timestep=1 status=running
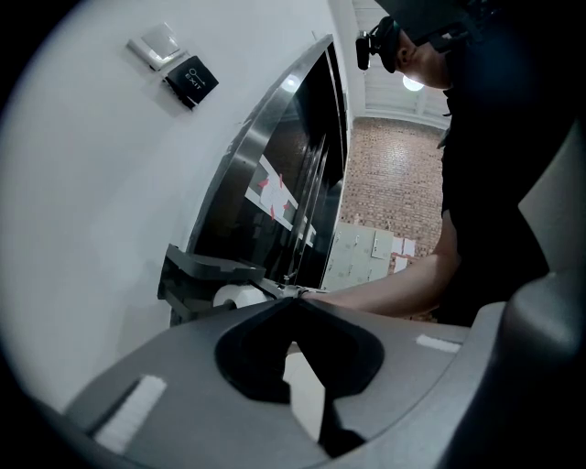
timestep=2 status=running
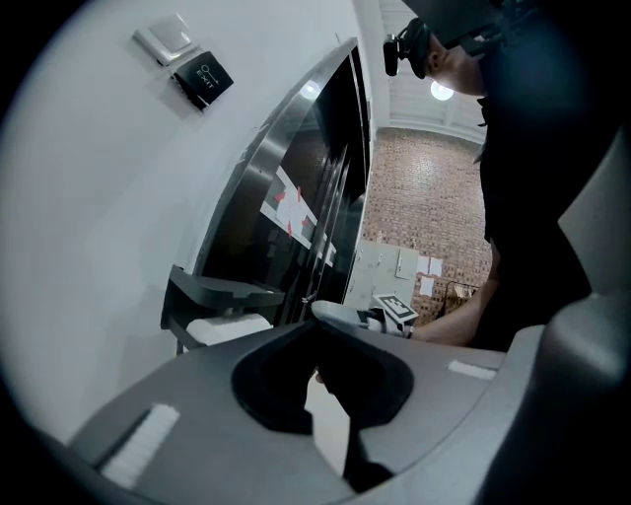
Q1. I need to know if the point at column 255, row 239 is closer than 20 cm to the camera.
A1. No.

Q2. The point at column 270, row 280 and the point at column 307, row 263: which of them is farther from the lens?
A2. point at column 307, row 263

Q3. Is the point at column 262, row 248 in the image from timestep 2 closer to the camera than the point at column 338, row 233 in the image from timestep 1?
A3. Yes.

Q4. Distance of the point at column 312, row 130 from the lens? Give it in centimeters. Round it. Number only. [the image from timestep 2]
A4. 51

